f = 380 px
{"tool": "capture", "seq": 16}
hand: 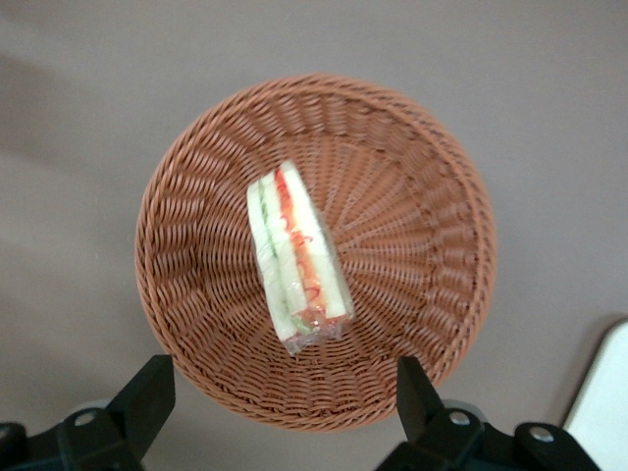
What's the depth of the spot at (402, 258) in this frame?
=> Roughly 0.344 m
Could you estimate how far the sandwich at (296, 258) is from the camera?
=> Roughly 0.254 m
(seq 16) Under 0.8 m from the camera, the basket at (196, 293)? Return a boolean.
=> True
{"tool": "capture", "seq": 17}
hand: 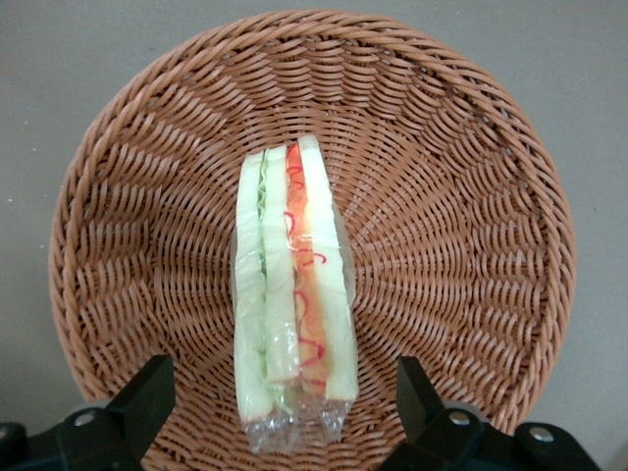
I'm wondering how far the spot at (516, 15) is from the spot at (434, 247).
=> Roughly 0.164 m
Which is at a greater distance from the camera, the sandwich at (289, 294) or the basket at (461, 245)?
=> The basket
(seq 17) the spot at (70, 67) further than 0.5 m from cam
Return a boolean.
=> False
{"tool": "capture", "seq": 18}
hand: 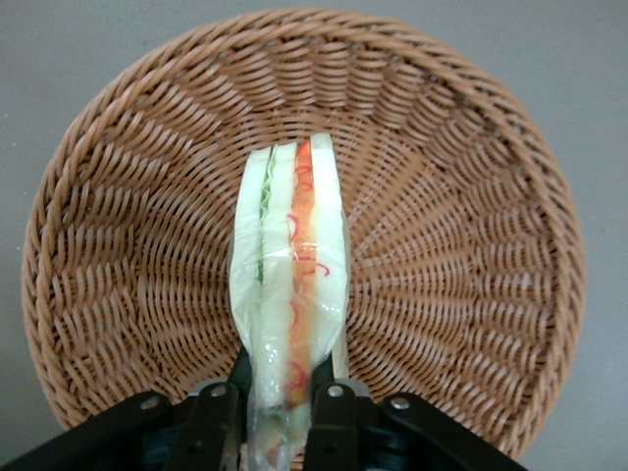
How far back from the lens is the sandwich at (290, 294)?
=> Roughly 0.143 m
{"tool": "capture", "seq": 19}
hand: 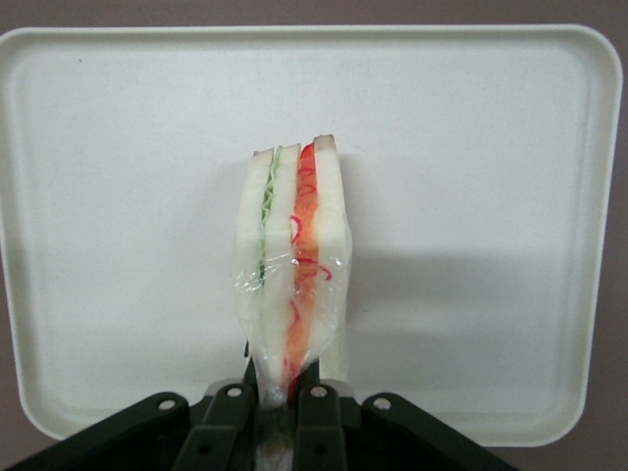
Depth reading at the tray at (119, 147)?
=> Roughly 0.241 m
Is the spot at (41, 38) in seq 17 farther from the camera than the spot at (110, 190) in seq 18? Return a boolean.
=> True
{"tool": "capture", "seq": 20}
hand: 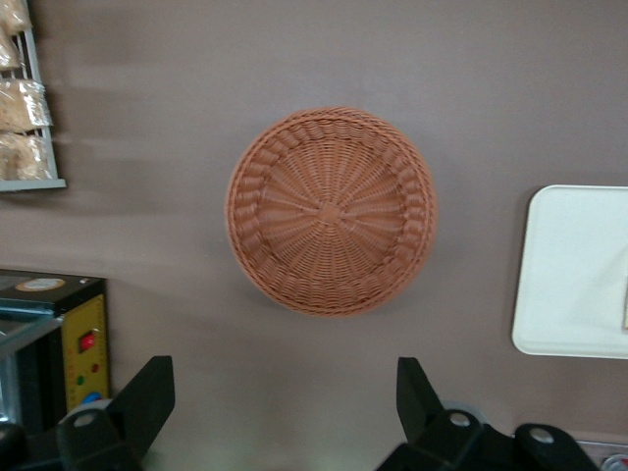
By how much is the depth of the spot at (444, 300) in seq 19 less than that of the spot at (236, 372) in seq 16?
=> 0.088 m
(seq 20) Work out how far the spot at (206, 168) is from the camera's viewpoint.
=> Roughly 0.582 m
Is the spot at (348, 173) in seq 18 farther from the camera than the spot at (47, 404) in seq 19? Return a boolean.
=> False
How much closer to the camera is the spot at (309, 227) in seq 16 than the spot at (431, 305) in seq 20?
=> 0.332 m
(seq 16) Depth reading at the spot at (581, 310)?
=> Roughly 0.367 m
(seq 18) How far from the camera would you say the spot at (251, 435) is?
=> Roughly 0.129 m
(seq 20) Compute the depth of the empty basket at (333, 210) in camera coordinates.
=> Roughly 0.565 m
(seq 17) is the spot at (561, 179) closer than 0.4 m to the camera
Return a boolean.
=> True
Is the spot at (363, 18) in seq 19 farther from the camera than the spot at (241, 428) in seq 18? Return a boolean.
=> True
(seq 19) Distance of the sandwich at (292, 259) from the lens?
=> Roughly 0.143 m
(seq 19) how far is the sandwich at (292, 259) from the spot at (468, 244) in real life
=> Roughly 0.147 m
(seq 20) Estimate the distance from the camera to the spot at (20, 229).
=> Roughly 0.621 m
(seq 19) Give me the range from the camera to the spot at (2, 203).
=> Roughly 0.246 m
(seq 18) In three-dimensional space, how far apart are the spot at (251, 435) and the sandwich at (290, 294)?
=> Roughly 0.050 m
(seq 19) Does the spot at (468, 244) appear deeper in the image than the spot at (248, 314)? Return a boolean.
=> True
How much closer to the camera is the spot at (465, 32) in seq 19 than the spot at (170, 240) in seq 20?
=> 0.382 m
